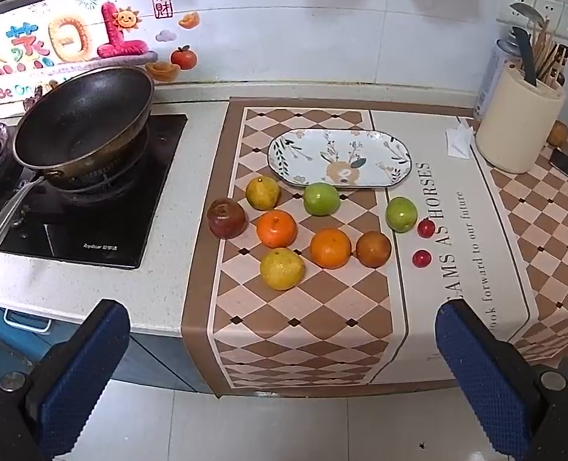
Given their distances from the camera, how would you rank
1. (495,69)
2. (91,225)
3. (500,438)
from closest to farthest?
1. (500,438)
2. (91,225)
3. (495,69)

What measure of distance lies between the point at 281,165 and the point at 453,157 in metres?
0.37

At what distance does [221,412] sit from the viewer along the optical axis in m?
1.14

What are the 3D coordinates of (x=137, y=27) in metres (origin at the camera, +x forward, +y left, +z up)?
(0.686, 0.326, 0.441)

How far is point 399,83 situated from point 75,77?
749 mm

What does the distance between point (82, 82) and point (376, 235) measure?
682mm

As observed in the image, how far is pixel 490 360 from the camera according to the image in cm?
8.2

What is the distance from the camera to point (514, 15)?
24.10 inches

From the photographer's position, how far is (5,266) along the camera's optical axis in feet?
1.88

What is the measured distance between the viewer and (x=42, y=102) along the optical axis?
641 mm

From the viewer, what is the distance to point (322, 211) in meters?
0.62

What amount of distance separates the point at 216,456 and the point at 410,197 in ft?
3.30

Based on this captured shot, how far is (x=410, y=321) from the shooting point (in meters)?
0.53

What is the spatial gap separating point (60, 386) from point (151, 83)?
664 millimetres

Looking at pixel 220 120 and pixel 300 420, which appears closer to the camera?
pixel 220 120

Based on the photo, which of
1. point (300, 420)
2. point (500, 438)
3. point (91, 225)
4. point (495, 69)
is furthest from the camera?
point (300, 420)

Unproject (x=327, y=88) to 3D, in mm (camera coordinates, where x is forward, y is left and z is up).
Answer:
(816, -101, 329)

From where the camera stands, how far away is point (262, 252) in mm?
601

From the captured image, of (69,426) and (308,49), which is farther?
(308,49)

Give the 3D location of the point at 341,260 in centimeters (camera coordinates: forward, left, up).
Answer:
(56.3, -8.8, -4.7)

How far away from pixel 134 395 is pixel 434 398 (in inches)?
41.56

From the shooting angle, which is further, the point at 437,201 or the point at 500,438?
the point at 437,201

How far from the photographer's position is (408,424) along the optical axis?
1.10 m
